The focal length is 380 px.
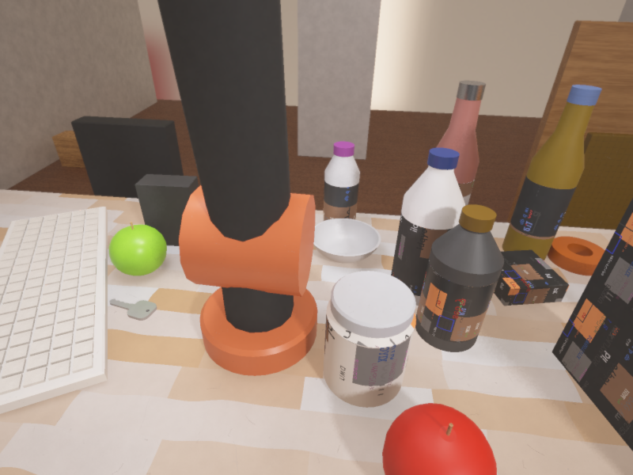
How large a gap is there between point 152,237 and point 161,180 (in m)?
0.087

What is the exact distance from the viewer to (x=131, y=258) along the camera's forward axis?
1.491 ft

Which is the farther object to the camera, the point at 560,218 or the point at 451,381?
the point at 560,218

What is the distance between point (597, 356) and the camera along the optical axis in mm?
342

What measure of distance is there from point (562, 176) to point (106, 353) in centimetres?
55.7

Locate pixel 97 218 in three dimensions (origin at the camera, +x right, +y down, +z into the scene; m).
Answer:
(-0.338, -0.030, 0.583)

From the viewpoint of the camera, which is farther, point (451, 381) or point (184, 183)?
point (184, 183)

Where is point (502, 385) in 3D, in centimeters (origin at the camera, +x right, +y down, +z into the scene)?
(18.0, 14.3, 36.3)

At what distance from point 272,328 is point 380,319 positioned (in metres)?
0.124

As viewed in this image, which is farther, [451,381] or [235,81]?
[451,381]

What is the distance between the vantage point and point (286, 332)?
0.367 meters

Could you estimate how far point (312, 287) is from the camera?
480 millimetres

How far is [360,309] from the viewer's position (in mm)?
300

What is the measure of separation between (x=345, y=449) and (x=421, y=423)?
0.276ft

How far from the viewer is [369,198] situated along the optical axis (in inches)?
99.54

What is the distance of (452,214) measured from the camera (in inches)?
15.41

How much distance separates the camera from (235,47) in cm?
21.2
